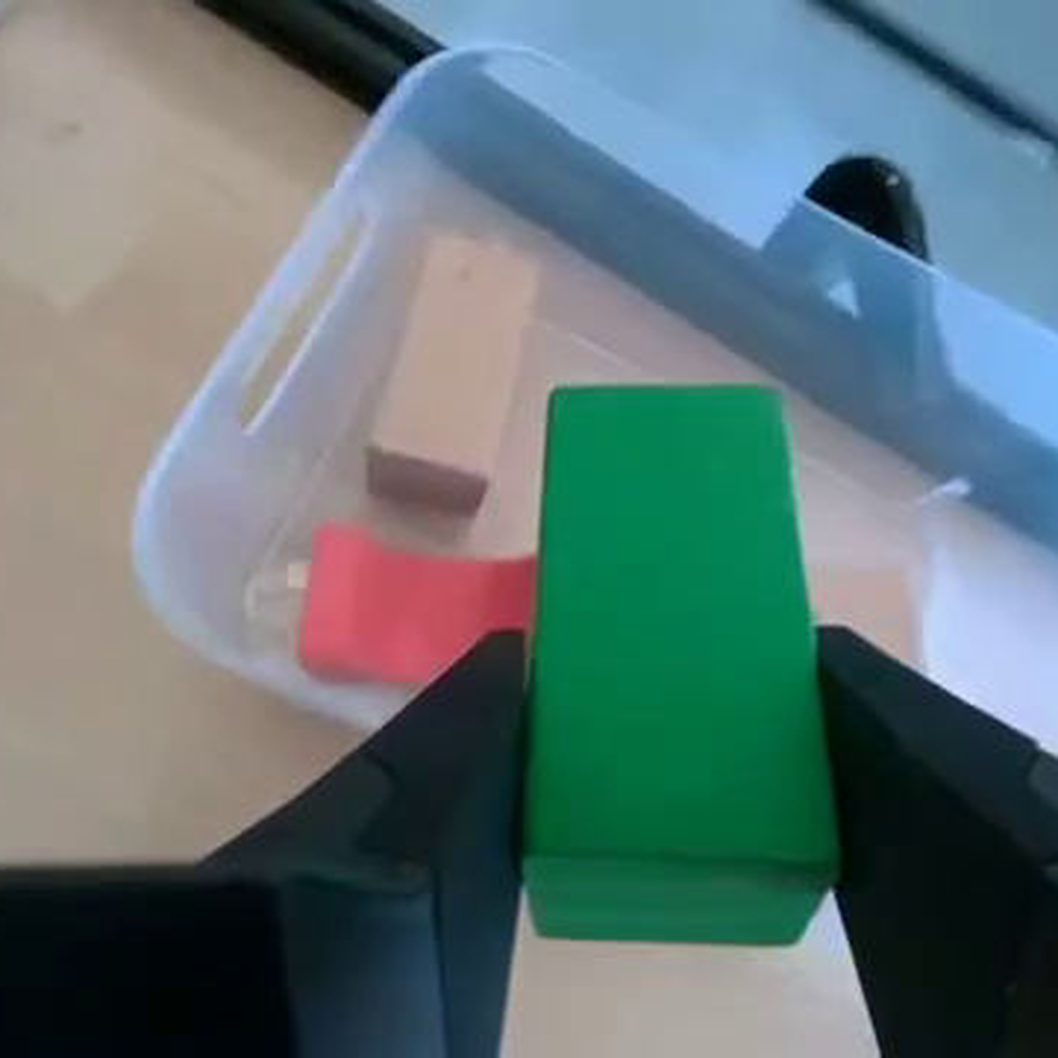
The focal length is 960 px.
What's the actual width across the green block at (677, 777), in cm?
2.9 centimetres

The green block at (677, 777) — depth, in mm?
91 millimetres

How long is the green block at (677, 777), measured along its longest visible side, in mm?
64 millimetres

